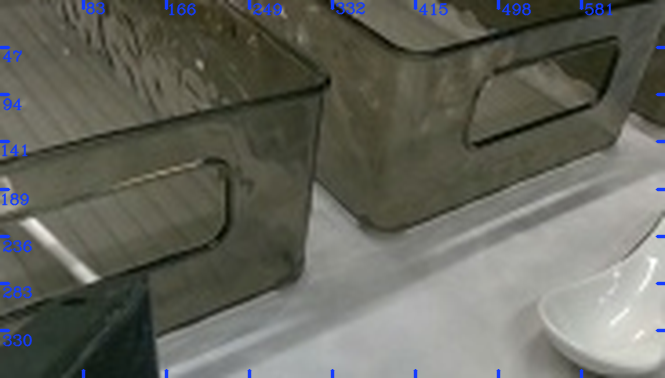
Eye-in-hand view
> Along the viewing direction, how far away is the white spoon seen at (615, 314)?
around 25.9 centimeters
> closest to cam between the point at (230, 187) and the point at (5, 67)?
the point at (230, 187)
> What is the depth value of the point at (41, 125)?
around 33.1 centimeters
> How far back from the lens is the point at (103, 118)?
around 34.0 centimeters
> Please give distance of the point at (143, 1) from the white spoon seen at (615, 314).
around 21.4 centimeters
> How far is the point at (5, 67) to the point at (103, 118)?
around 6.2 centimeters
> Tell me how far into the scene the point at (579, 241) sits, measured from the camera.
around 30.6 centimeters
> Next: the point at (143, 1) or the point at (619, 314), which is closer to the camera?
the point at (619, 314)
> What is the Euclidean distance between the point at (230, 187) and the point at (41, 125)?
around 13.8 centimeters
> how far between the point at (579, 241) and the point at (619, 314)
around 5.3 centimeters
